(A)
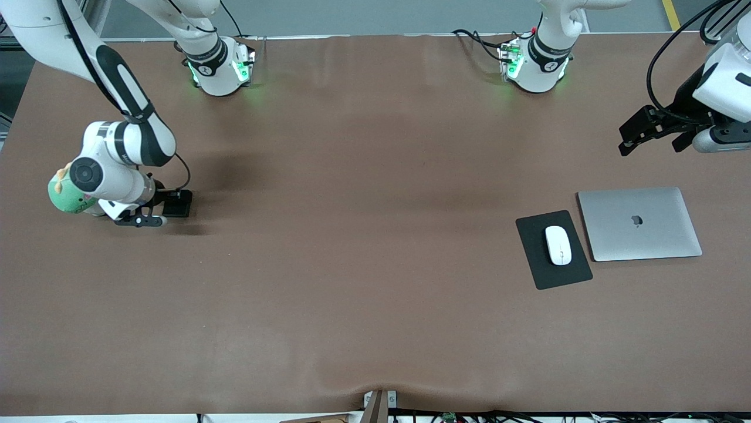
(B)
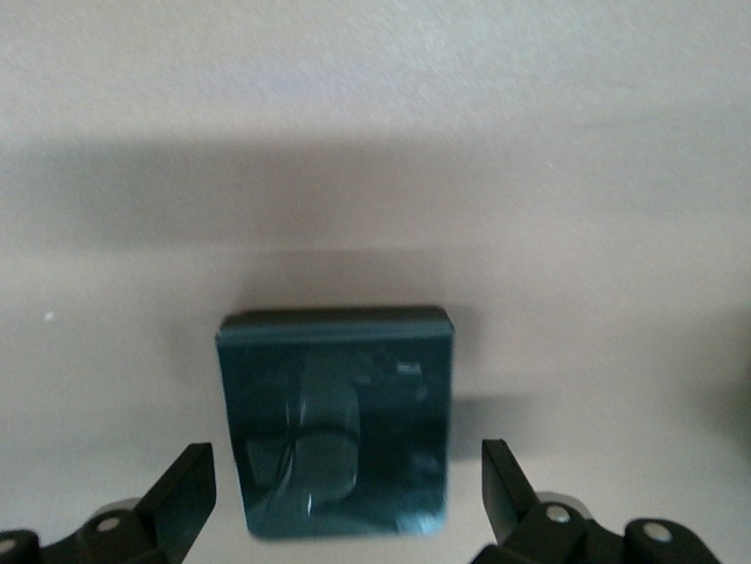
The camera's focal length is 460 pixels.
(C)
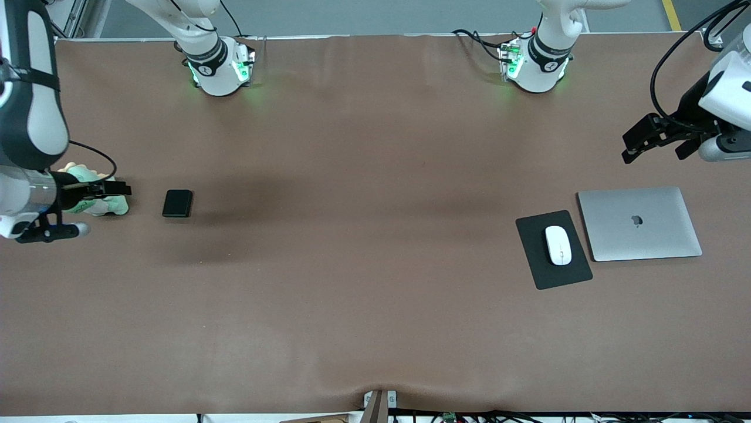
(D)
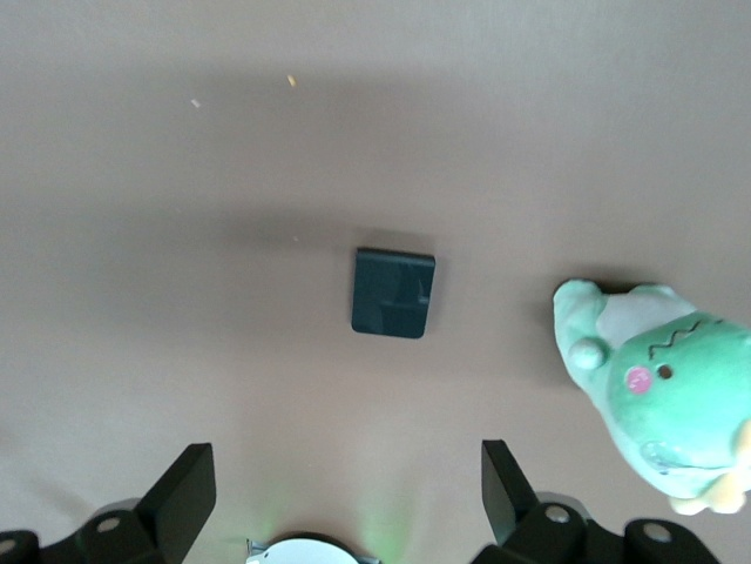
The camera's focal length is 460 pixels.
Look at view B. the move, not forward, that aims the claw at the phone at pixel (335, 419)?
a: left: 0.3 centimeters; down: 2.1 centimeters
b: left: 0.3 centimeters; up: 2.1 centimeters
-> b
